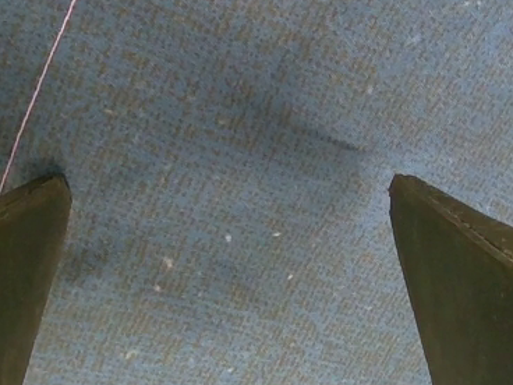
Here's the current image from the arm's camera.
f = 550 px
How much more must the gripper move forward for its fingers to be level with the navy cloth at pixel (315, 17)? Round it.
3 cm
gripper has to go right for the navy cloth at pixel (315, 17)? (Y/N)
Y
